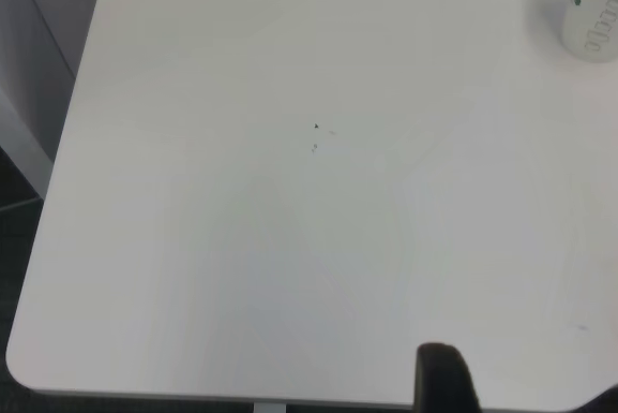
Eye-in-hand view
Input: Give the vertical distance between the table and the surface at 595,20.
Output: 45mm
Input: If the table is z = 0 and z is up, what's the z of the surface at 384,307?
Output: 0mm
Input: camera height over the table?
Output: 479mm
